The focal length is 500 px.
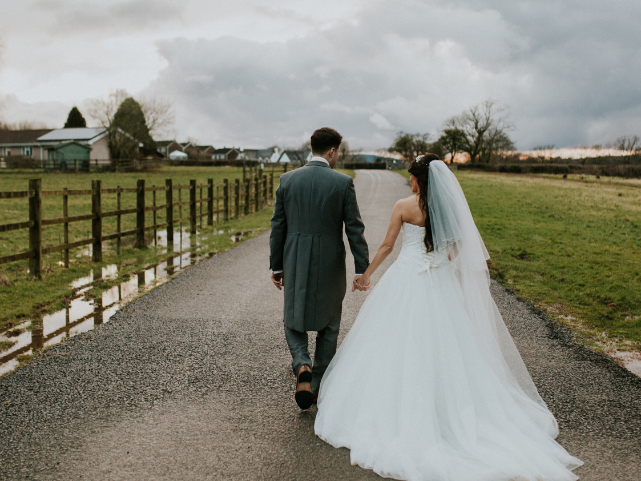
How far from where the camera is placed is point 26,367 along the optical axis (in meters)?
4.38

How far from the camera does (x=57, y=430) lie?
331 cm

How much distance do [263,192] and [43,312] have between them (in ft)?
59.2

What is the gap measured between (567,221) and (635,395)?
14774mm

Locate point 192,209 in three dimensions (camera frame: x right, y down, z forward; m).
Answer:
(-3.48, -0.83, 13.62)

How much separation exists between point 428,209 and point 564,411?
71.0 inches

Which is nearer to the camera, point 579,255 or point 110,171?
point 579,255

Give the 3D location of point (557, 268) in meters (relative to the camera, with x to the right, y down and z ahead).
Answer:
(4.54, 0.53, 9.75)

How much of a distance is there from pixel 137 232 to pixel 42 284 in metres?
3.67

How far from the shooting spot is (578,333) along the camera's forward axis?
593 centimetres

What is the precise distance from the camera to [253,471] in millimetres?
2895

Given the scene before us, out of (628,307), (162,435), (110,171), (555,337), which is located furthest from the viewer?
(110,171)

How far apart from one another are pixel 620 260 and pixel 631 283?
2194 mm

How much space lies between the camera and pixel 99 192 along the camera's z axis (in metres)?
9.33

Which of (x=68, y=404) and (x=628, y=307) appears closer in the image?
(x=68, y=404)

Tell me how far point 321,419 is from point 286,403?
0.48 m

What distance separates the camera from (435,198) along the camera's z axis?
3.82m

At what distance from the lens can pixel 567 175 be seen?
154ft

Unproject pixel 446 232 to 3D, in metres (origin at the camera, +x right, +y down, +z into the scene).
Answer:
(0.94, -0.06, 3.81)

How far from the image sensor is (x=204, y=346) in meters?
4.99

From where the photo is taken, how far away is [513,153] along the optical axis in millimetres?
69832

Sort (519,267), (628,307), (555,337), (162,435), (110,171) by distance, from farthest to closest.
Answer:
(110,171) > (519,267) > (628,307) > (555,337) > (162,435)
